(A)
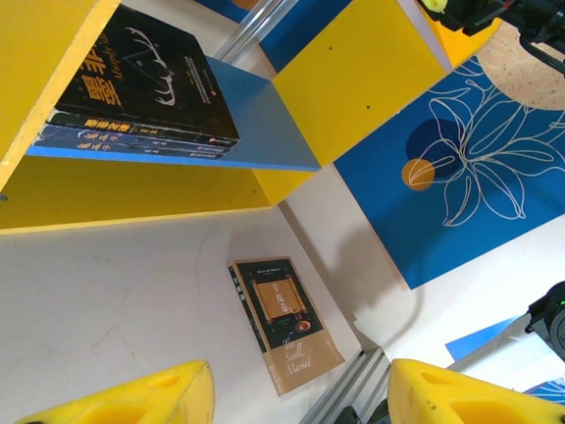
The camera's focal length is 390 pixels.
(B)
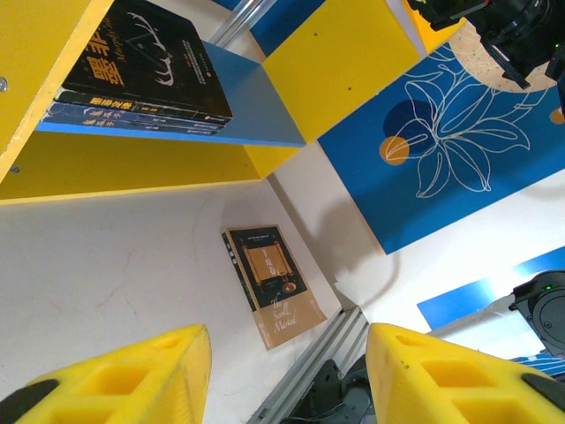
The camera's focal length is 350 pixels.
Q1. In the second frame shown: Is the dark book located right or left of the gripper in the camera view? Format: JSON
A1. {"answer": "left"}

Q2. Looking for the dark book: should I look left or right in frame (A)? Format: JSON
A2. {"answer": "left"}

